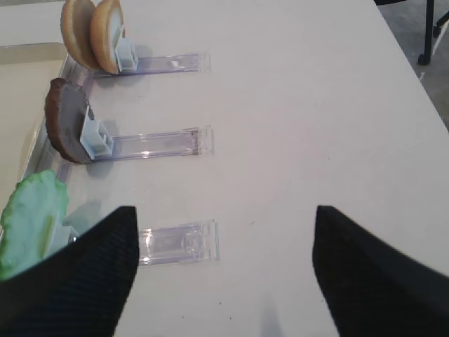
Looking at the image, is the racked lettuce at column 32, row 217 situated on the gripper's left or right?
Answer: Left
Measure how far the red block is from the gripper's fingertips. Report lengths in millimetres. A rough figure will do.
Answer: No red block in this image
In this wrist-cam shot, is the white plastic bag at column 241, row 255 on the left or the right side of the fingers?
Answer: No white plastic bag in view
